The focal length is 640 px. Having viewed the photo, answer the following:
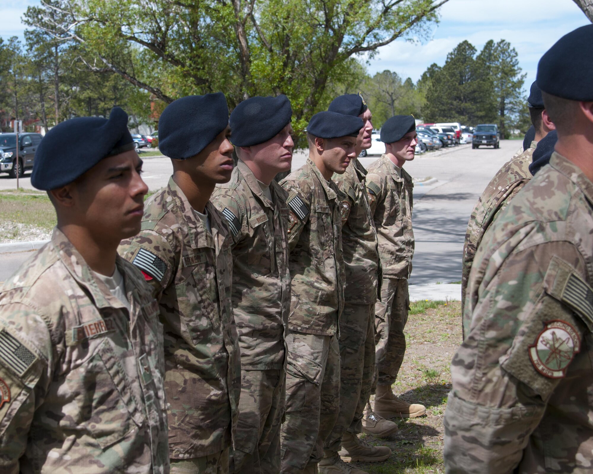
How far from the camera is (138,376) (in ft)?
6.43

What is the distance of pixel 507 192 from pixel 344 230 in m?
1.57

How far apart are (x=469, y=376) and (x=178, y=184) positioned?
1695mm

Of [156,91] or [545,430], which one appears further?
[156,91]

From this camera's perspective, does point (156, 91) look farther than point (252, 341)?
Yes

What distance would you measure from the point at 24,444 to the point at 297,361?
7.31 ft

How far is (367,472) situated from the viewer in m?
4.60

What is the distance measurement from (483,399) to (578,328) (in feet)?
0.98

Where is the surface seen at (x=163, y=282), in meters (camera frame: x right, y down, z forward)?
(-0.54, 0.18, 2.60)

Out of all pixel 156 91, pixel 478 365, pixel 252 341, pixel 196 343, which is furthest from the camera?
pixel 156 91

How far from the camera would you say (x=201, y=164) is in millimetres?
2934

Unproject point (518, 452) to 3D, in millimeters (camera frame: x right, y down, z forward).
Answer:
(593, 577, 1720)

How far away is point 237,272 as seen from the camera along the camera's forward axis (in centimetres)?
338

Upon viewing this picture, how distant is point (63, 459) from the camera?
5.95 ft

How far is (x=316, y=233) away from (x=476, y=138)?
53.5m

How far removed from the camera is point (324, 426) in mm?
4211

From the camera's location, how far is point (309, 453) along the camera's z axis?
12.8 ft

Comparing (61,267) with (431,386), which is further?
(431,386)

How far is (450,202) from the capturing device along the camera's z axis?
2008cm

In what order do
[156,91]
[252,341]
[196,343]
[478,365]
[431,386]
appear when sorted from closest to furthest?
1. [478,365]
2. [196,343]
3. [252,341]
4. [431,386]
5. [156,91]

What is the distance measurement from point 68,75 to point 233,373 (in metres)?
58.4

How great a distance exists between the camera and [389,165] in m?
5.70

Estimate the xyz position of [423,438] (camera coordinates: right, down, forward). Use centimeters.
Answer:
(100, 160, 509)
